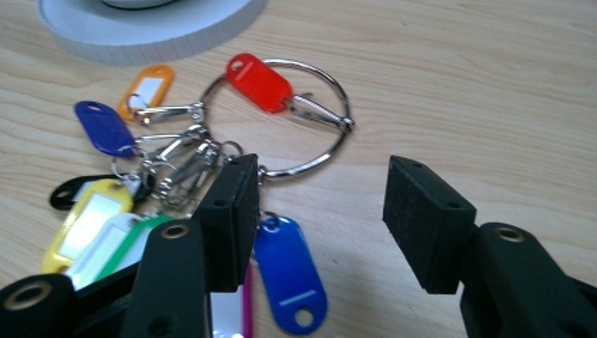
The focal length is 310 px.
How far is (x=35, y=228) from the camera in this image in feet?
0.46

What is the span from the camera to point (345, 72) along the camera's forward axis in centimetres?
19.1

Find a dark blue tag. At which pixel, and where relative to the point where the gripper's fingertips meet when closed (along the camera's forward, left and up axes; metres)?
[106,127], offset (0.045, 0.108, 0.028)

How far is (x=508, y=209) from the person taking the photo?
0.14m

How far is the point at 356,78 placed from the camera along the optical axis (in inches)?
7.42

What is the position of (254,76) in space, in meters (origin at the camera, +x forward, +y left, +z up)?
(0.178, 0.026, 0.054)

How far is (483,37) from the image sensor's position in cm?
20.8

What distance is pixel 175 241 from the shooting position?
65mm

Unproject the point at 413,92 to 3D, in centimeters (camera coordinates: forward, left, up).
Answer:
(18.1, -6.8, 4.5)

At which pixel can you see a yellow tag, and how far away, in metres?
(88,220), 0.130 metres

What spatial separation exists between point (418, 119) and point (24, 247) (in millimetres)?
201

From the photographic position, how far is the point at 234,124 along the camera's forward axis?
0.559 feet

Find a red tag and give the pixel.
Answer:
(256, 83)

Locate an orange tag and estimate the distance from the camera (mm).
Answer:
(147, 92), 181 mm

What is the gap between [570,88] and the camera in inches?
7.14

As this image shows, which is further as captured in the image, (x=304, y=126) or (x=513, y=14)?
(x=513, y=14)

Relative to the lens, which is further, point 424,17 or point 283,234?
point 424,17

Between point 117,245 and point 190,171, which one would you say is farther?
point 190,171

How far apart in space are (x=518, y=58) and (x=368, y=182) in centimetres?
14.1

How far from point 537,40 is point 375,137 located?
5.76 inches

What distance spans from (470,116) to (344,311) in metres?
0.13
